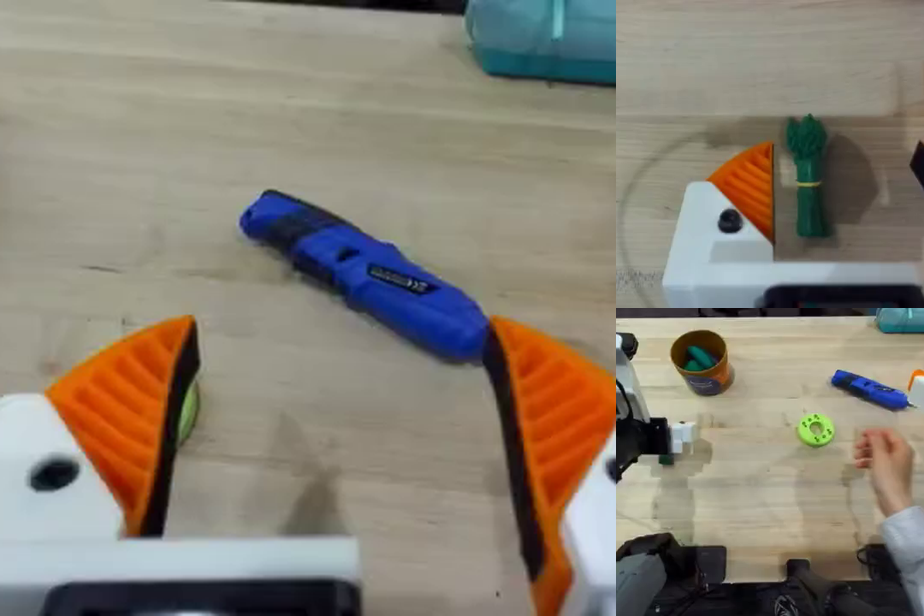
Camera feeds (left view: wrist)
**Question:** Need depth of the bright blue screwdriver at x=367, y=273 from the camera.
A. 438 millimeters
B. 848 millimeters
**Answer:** A

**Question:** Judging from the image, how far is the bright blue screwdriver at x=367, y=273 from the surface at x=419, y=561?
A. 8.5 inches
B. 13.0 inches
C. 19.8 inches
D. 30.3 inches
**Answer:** A

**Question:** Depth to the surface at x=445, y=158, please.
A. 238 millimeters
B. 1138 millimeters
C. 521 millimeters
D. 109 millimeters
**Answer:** C

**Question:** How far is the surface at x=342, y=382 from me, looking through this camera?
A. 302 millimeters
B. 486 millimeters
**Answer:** B

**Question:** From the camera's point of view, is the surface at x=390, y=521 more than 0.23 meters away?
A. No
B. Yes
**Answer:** B

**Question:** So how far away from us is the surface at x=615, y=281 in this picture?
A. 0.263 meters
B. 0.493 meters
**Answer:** B

